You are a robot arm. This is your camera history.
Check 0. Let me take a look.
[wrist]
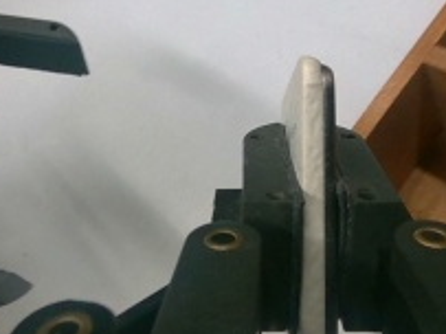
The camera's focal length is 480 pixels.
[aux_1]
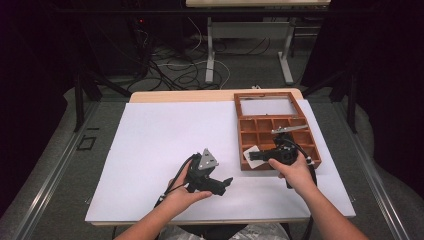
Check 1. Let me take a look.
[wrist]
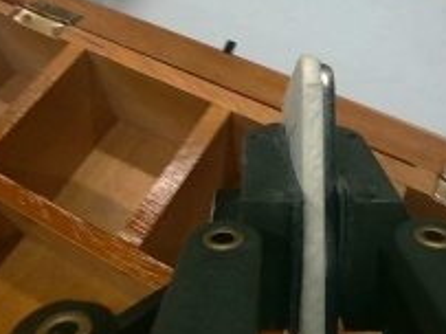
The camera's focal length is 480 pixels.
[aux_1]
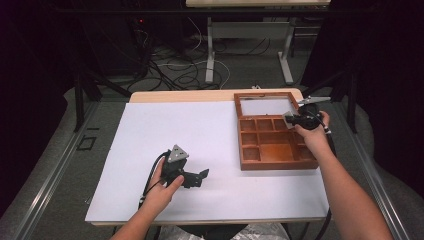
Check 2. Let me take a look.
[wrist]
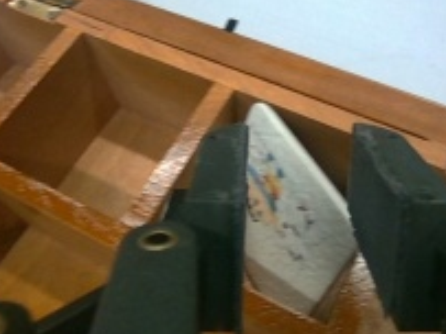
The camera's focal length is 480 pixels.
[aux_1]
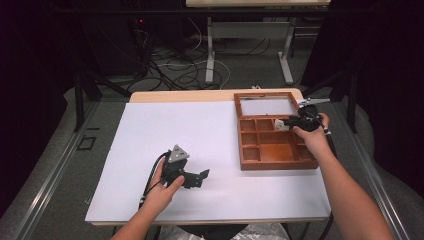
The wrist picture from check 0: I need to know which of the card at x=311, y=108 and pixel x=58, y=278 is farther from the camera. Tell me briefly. pixel x=58, y=278
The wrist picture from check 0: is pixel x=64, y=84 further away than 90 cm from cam No.
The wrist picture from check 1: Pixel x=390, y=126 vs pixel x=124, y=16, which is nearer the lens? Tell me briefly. Pixel x=390, y=126 sits closer.
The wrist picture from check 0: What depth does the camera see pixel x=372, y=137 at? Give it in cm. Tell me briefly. 15.7 cm from the camera.
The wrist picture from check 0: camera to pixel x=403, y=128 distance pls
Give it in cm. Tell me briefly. Approximately 16.7 cm.
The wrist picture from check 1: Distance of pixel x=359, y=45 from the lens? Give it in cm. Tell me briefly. The camera is 24.1 cm from pixel x=359, y=45.
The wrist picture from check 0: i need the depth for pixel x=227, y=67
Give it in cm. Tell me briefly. 27.8 cm.
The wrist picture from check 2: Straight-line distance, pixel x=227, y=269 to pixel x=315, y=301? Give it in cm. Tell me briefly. 6.2 cm or so.
